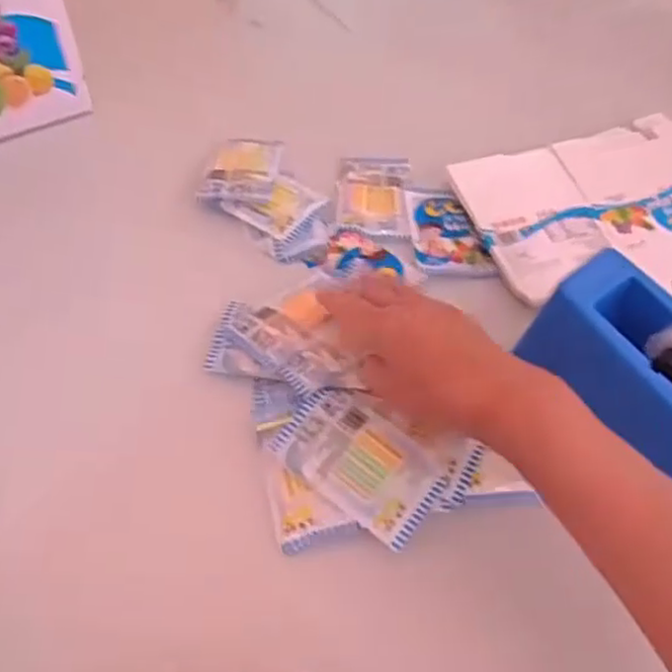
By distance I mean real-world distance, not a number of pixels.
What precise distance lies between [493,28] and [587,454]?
0.664 metres

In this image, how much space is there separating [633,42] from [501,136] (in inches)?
6.86

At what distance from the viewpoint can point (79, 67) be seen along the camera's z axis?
2.064 ft

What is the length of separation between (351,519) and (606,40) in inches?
25.77

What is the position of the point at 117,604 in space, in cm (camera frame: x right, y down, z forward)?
(-18.3, 22.5, 57.6)

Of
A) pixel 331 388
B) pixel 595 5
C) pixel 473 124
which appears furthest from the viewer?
pixel 473 124

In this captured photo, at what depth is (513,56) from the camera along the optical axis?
0.839 metres

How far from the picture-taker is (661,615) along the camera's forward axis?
310mm

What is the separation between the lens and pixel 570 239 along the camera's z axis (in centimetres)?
56.2

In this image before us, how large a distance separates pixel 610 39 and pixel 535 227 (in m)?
0.356

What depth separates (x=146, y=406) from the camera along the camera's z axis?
62.3cm

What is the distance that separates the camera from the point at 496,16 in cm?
83.5

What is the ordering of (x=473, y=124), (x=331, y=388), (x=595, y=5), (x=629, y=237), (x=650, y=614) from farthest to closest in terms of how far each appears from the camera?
(x=473, y=124), (x=595, y=5), (x=629, y=237), (x=331, y=388), (x=650, y=614)

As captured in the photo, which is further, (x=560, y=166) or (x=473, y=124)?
(x=473, y=124)

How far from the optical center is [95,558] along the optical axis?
58.2 centimetres

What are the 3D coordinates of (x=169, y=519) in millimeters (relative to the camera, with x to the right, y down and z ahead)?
(-147, 162, 607)

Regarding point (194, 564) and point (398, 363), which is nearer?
point (398, 363)

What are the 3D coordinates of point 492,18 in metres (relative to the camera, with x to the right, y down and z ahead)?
(0.191, -0.387, 0.837)

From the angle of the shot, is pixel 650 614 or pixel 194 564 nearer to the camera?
pixel 650 614

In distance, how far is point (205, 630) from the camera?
1.923 feet

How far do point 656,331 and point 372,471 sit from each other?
197mm

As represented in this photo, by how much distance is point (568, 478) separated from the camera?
34.6 centimetres
